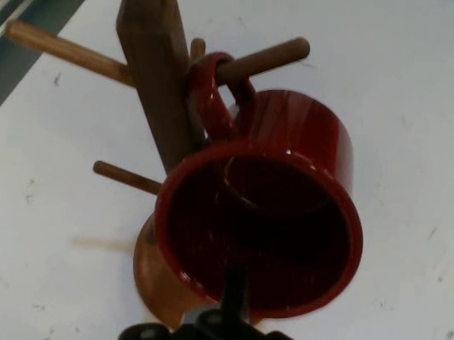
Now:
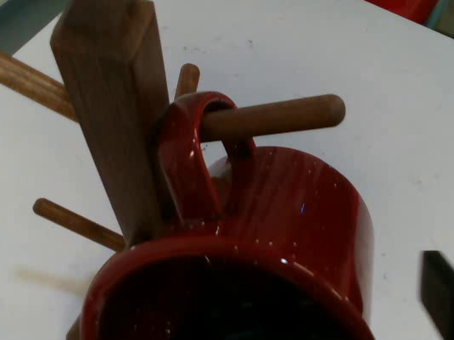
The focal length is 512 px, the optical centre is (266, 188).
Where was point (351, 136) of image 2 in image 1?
[339, 89]
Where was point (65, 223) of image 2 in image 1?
[118, 178]
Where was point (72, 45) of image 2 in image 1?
[130, 29]
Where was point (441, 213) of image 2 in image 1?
[425, 144]
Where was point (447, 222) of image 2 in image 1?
[431, 151]
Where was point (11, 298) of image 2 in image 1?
[73, 261]
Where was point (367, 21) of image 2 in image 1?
out of view
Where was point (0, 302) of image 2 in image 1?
[64, 264]
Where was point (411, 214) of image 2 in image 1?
[398, 148]
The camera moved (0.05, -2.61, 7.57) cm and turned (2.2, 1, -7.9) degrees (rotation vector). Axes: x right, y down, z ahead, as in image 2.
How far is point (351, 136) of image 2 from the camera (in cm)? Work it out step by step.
Match in image 1: (339, 89)
Lens distortion: small
With the camera's turn undone = (339, 89) rotated by (-2.2, -1, 7.9) degrees = (341, 120)
Disparity in y = 120 − 136 = -16 px
Pixels from centre = 120 − 188 = -68 px
Depth = (focal length × move down − pixels from centre × move ahead) / disparity = (512 × (-2.61) − (-68) × 7.57) / (-16) = (-1336.32 − (-514.76)) / (-16) = -821.56 / (-16) = 51.3 cm
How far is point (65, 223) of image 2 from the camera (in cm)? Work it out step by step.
Match in image 1: (118, 178)
Lens distortion: small
With the camera's turn undone = (118, 178) rotated by (-2.2, -1, 7.9) degrees = (110, 177)
Disparity in y = 177 − 223 = -46 px
Pixels from centre = 177 − 188 = -11 px
Depth = (focal length × move down − pixels from centre × move ahead) / disparity = (512 × (-2.61) − (-11) × 7.57) / (-46) = (-1336.32 − (-83.27)) / (-46) = -1253.05 / (-46) = 27.2 cm
